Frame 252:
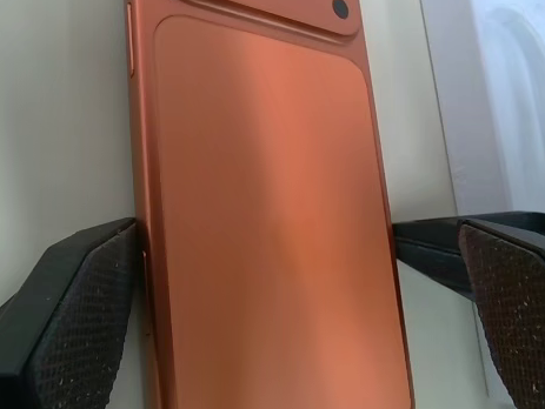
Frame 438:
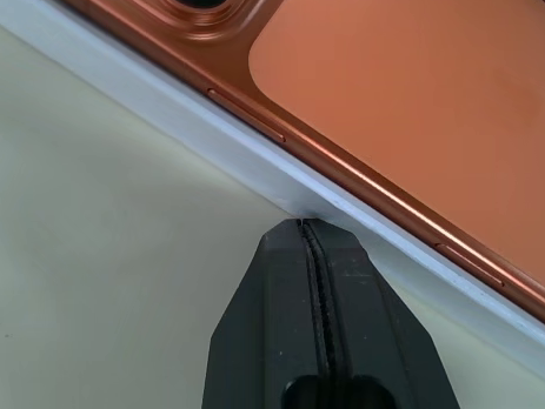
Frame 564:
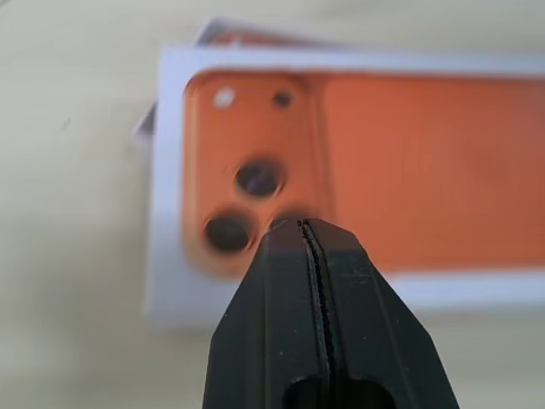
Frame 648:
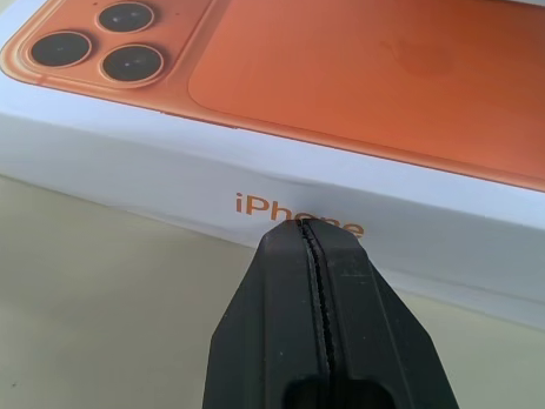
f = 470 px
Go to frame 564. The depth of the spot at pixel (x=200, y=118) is 15.8 centimeters.
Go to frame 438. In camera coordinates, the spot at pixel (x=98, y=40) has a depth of 7.9 centimeters.
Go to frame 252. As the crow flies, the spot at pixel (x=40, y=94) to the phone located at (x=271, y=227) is 5.8 centimeters.
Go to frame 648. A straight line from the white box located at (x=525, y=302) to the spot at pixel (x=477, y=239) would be 2.8 centimeters long.
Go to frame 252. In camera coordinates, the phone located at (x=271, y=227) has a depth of 10.6 centimeters.
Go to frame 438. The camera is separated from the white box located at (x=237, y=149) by 8.6 centimeters.
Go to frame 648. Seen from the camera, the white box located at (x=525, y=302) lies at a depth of 10.8 centimeters.
